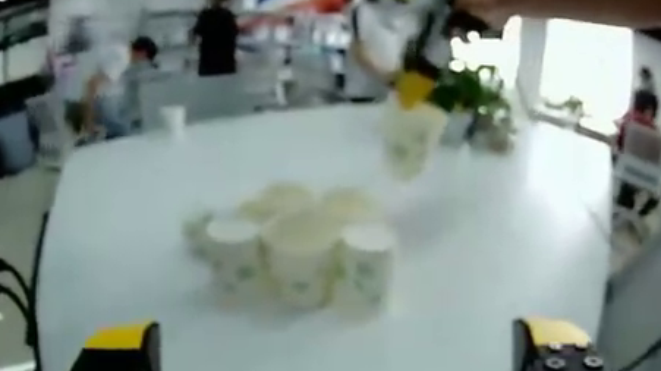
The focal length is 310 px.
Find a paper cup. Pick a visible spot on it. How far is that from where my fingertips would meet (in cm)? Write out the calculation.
Where the fingertips would meet: at (318, 312), depth ≈ 12.4 cm
Paper cup: at (370, 245), depth ≈ 27.9 cm
Forward = object depth − fingertip depth = 27.9 − 12.4 = 15.5 cm
Right of the fingertips ≈ 4.3 cm
Down from the fingertips ≈ -0.2 cm
Distance = √(forward² + right² + down²) = √(15.5² + 4.3² + (-0.2)²) = 16.1 cm
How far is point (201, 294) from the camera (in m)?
0.31
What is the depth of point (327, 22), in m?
5.29
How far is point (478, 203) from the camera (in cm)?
55.8
